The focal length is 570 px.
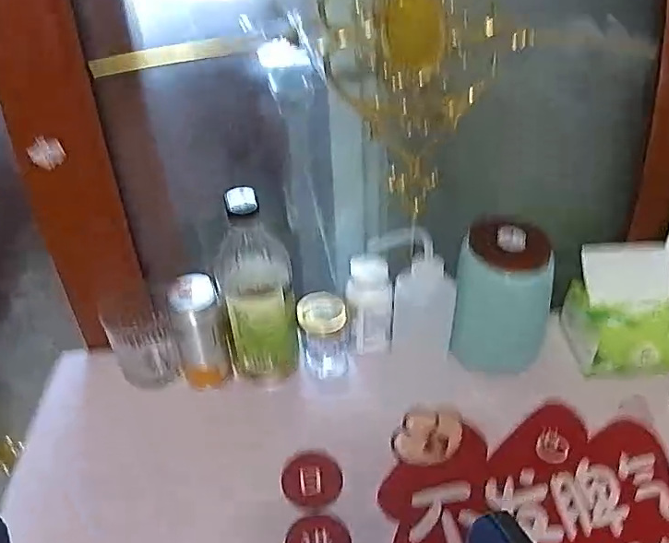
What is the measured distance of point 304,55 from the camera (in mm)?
503

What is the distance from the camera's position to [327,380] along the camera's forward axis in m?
0.582

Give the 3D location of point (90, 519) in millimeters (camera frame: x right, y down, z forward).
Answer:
(-214, 220, 437)

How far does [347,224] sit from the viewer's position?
23.93 inches

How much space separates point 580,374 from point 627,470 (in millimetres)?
129

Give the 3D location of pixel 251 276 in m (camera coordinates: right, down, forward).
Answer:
(-0.078, 0.004, 0.529)

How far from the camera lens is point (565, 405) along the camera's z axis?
548mm

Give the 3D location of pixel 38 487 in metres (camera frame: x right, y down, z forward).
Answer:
(-0.282, 0.205, 0.463)

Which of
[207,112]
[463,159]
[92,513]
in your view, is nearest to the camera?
[92,513]

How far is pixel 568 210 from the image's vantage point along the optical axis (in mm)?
642

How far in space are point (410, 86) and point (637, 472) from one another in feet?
1.407

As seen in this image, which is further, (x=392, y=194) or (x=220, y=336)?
(x=392, y=194)

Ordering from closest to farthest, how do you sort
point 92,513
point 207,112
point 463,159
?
point 92,513 < point 207,112 < point 463,159

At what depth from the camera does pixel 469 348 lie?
58.3cm

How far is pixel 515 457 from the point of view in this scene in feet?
1.633

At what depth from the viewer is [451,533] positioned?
43.4 centimetres

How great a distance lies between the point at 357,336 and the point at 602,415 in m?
0.276

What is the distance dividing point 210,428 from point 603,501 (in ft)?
1.269

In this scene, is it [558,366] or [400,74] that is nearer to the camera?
[400,74]

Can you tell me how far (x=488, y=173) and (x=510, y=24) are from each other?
0.166 m

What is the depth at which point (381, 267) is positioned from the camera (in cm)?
56.7

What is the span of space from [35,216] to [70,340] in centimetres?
21.4

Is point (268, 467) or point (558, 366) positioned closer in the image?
point (268, 467)
